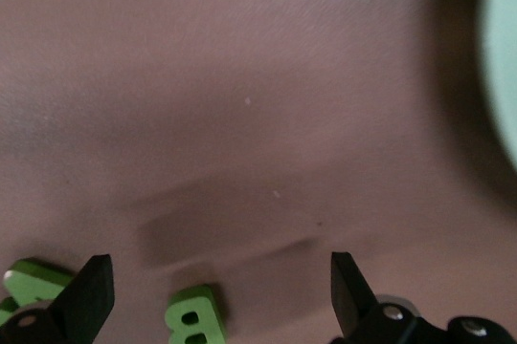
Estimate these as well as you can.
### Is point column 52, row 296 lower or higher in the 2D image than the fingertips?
lower

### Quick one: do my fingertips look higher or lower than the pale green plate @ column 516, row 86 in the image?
lower

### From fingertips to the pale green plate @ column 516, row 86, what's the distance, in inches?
5.5 inches

